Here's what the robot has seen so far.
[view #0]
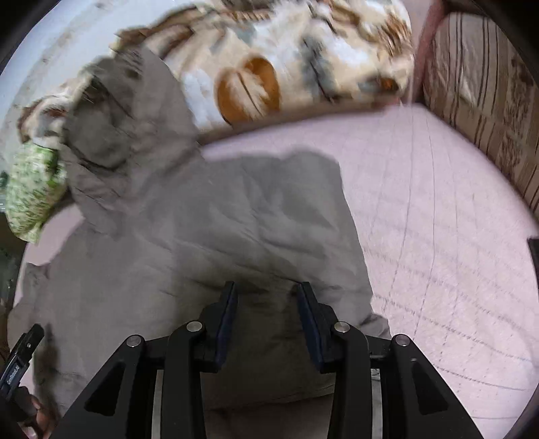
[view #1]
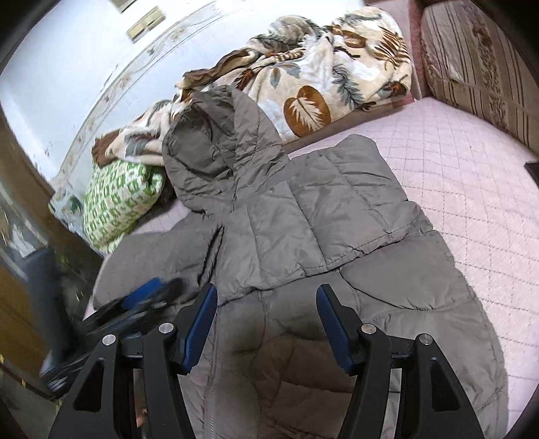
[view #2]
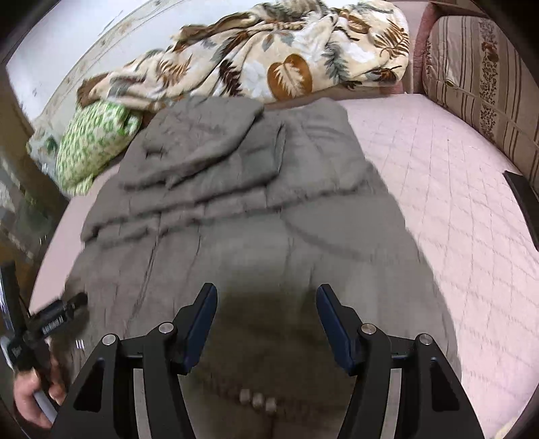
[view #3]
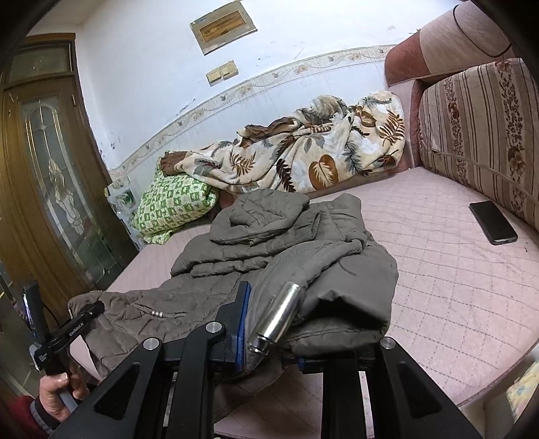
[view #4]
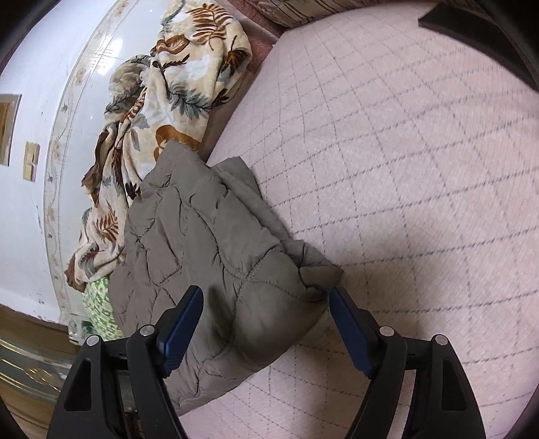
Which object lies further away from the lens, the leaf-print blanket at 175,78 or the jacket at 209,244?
the leaf-print blanket

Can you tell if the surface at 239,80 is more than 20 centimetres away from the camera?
yes

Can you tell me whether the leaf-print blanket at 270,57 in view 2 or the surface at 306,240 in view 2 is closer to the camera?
the surface at 306,240 in view 2

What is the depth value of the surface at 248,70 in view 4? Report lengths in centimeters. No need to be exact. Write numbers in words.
thirty-six centimetres

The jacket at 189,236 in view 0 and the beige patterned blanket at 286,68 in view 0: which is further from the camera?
the beige patterned blanket

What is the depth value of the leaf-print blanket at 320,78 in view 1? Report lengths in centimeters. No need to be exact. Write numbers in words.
thirty-seven centimetres

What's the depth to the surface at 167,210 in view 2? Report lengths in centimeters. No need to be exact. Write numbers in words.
twenty-three centimetres

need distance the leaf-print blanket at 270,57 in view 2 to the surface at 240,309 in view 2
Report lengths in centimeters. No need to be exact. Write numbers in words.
fifty-three centimetres

